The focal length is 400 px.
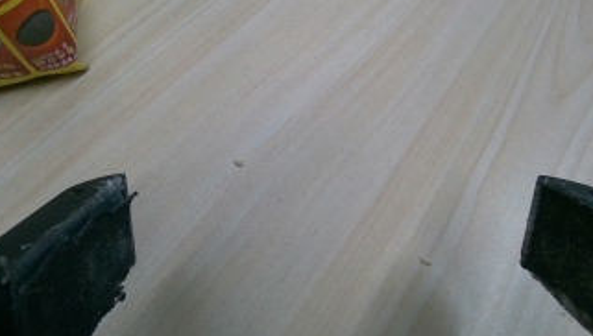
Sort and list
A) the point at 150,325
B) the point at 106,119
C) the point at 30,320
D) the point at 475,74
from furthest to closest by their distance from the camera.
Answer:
the point at 475,74 > the point at 106,119 > the point at 150,325 > the point at 30,320

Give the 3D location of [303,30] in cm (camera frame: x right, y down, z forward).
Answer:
(0.3, -5.6, 16.3)

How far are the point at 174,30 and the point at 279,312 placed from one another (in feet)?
0.378

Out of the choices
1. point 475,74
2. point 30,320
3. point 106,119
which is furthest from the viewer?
point 475,74

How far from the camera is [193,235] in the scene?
11.7 cm

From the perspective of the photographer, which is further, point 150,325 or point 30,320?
point 150,325

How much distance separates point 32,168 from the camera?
0.124m

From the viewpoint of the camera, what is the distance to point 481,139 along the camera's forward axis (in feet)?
0.464

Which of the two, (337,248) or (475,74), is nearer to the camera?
(337,248)

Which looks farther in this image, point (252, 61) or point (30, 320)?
point (252, 61)

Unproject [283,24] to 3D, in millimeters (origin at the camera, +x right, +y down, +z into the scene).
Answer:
(-5, -59, 164)

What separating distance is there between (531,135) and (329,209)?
0.264ft

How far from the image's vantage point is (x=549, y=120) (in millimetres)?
148

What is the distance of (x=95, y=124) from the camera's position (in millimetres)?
134

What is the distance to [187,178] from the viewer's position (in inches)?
4.96

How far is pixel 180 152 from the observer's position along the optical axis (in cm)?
13.1

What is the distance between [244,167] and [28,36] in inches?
2.90

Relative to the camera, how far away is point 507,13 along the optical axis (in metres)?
0.177

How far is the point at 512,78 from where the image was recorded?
15.8cm

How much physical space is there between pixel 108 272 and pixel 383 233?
0.077 m

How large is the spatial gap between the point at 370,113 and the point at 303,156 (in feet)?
0.100

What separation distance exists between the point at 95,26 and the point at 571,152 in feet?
0.605

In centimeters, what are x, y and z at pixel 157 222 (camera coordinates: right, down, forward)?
(-4.1, 1.6, 11.8)
